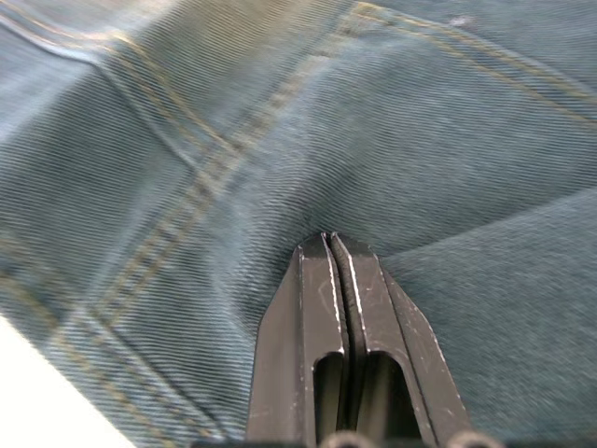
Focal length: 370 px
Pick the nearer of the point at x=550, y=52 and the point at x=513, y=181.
point at x=513, y=181
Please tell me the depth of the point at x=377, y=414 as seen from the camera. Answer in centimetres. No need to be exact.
6
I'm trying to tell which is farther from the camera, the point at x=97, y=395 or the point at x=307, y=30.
point at x=307, y=30
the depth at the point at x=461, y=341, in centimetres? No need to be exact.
8
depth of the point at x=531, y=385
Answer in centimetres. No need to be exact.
7
